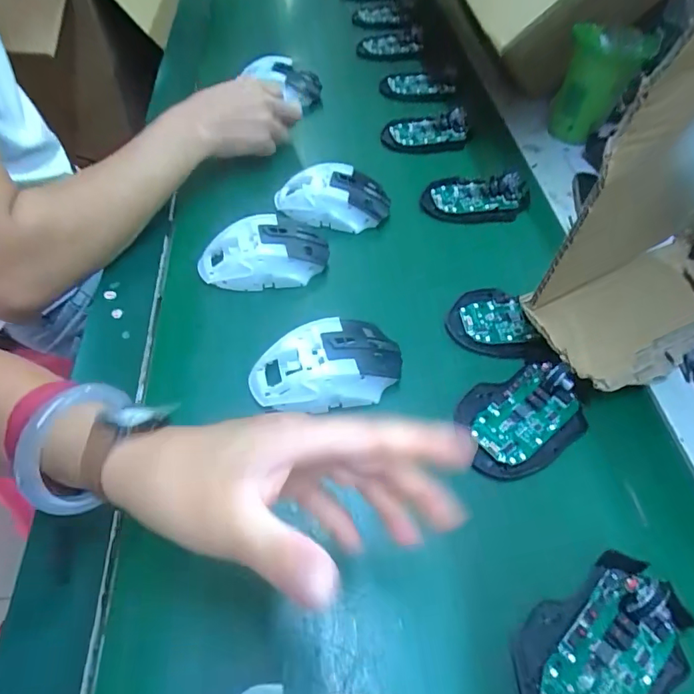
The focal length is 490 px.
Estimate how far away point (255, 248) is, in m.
0.43
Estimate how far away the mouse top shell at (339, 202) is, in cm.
49.6
